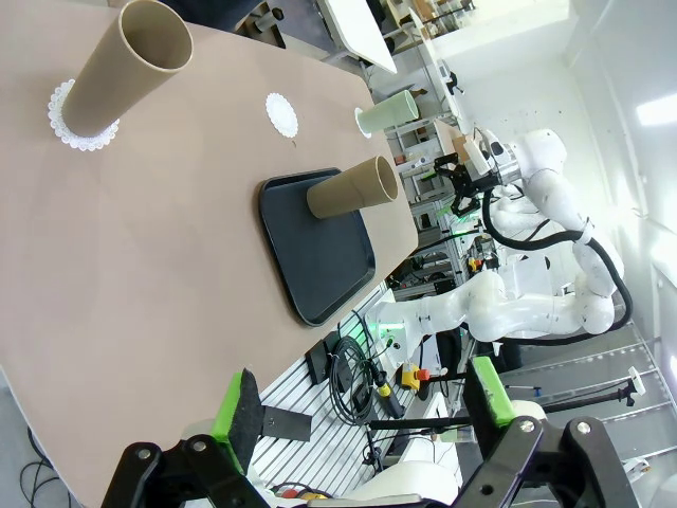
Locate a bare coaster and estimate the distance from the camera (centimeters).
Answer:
(280, 114), 71.1 centimeters

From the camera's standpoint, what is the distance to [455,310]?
1058mm

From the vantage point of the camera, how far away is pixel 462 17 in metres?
3.977

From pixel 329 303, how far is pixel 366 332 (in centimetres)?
43.3

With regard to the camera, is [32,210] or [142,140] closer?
[32,210]

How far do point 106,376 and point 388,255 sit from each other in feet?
2.565

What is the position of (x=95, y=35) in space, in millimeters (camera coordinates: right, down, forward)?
(-321, -296, 375)

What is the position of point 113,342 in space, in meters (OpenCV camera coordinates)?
(-0.235, 0.089, 0.351)

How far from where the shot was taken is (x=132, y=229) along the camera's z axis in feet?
1.313

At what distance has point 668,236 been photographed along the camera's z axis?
2812 millimetres

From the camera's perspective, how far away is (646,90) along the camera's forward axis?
250.4 centimetres

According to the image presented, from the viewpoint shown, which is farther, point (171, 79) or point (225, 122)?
point (225, 122)

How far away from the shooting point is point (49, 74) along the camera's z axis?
1.039 ft

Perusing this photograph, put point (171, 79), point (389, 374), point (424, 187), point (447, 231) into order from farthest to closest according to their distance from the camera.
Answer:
point (424, 187) > point (447, 231) > point (389, 374) > point (171, 79)

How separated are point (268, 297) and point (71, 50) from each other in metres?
0.456

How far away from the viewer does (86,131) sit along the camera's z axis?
1.121 ft

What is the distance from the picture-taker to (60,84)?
13.05 inches

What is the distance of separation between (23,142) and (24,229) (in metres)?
0.094

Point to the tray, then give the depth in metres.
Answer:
(317, 249), 0.720 metres
